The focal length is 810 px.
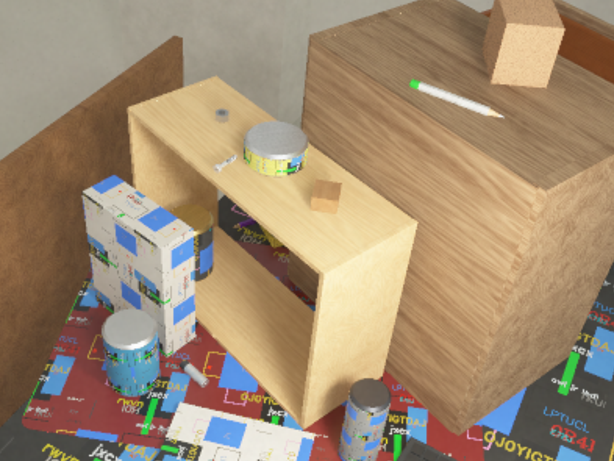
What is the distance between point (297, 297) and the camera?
4.254 feet

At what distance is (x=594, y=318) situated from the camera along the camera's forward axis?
132.9cm

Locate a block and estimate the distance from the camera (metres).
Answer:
(325, 196), 0.992 metres

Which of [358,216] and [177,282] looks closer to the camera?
[358,216]

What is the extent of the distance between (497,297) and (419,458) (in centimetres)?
26.7

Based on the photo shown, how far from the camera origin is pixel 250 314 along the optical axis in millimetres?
1260

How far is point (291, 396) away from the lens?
1.148 metres

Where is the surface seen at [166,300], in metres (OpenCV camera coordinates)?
(-0.195, 0.098, 1.114)

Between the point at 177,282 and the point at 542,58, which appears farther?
the point at 177,282

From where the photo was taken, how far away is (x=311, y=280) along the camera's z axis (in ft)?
4.205

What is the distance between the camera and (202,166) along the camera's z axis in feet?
3.449

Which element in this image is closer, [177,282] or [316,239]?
[316,239]

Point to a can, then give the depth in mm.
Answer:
[275, 149], 1033 mm

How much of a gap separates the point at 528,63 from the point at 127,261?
0.593m

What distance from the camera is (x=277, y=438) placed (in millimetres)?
1090

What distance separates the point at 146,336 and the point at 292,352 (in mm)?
240

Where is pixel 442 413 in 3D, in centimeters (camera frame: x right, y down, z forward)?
(19.0, 25.7, 113.2)

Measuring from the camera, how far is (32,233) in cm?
142.5

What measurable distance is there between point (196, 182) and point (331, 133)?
1.020 feet

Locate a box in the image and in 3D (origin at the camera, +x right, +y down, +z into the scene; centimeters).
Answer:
(522, 39), at (25.4, -22.5, 96.2)
